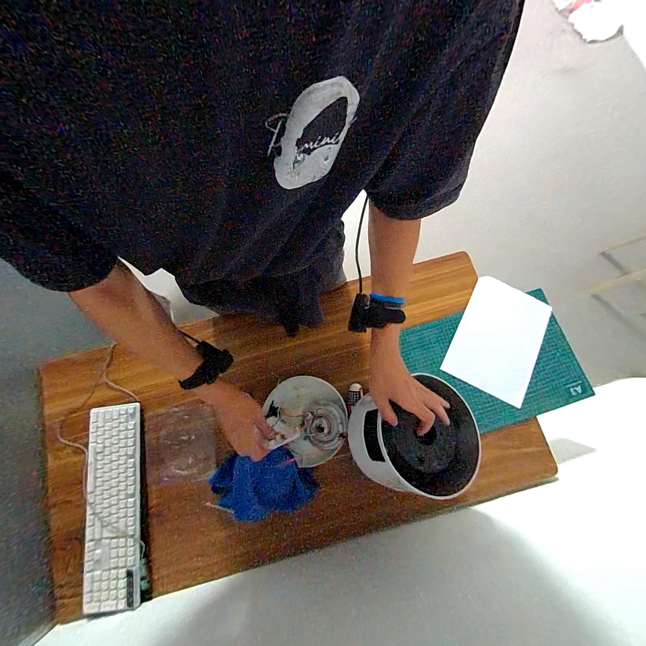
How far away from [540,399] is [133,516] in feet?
3.376

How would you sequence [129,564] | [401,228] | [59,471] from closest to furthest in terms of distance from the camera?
[401,228]
[129,564]
[59,471]

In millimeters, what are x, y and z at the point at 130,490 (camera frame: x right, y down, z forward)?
(-457, 396, 656)

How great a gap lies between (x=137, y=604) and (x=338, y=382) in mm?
663

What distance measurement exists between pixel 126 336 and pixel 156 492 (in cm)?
52.2

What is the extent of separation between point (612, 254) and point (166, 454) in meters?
2.327

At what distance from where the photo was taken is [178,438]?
0.693 m

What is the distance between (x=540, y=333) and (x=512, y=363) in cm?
11.2

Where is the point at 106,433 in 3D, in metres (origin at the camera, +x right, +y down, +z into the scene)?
(-0.527, 0.268, 0.673)

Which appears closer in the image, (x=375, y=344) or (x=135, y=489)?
(x=375, y=344)

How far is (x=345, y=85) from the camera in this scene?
20.2 centimetres

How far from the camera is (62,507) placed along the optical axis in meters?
0.734

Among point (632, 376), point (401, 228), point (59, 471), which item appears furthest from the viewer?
point (632, 376)

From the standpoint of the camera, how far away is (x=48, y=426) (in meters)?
0.714

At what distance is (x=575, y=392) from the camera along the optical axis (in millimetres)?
685

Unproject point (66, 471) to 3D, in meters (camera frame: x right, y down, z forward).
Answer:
(-0.697, 0.403, 0.751)

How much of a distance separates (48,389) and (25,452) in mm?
149

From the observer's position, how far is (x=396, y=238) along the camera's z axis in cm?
43.6

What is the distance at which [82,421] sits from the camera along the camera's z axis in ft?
2.592

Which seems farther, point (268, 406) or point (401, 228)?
point (268, 406)

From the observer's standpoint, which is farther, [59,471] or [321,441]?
[59,471]

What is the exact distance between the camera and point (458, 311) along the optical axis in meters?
0.755

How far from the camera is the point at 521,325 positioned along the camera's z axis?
2.405ft
